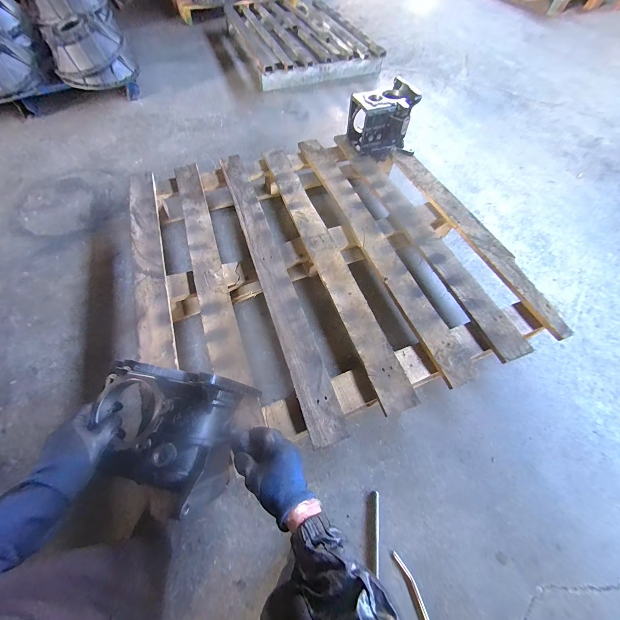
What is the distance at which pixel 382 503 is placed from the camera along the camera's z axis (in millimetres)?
622

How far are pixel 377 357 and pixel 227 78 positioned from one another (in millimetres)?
2317

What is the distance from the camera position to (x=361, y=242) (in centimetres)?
85.8

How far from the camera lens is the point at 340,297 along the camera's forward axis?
2.426ft

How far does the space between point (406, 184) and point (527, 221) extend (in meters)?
0.56

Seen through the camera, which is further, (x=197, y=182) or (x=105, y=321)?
(x=197, y=182)

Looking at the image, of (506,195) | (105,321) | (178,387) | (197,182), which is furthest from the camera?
(506,195)

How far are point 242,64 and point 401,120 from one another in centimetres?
177.3

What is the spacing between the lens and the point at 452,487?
645 mm

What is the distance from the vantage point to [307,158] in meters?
1.13

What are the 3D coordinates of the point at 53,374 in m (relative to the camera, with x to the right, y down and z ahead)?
(-0.824, 0.208, 0.851)

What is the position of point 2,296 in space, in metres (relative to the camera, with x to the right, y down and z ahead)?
(-1.130, -0.049, 0.975)

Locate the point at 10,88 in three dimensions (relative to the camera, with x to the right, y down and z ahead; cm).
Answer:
(-164.0, -121.3, 145.0)

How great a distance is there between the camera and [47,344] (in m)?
0.89

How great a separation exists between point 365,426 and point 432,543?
271 mm

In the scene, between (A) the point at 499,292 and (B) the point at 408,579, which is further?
(A) the point at 499,292

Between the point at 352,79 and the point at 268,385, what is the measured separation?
221.9 cm

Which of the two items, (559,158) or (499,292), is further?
(559,158)

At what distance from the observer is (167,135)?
4.888ft

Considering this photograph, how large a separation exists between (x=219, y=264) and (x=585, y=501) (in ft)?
3.71

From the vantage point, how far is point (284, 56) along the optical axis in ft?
6.22

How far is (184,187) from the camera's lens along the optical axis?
3.339 feet

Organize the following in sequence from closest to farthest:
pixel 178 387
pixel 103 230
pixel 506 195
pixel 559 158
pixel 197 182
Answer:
pixel 178 387, pixel 197 182, pixel 103 230, pixel 506 195, pixel 559 158
